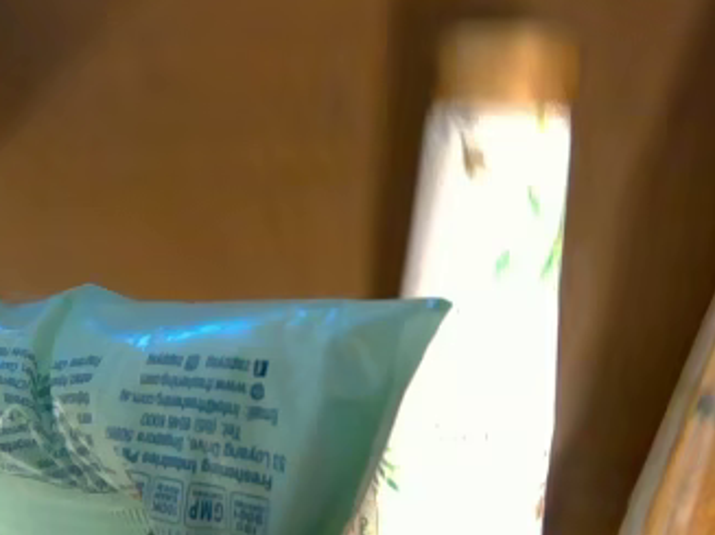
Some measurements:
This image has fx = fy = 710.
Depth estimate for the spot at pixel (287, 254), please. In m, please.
Somewhere near 0.301 m.
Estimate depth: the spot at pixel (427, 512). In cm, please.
Looks like 28.1 cm.
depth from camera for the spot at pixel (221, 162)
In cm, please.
Maybe 30.1 cm.
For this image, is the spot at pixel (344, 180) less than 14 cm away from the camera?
no
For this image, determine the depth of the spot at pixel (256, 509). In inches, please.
2.9 in from the camera.
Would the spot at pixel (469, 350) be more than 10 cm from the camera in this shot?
yes
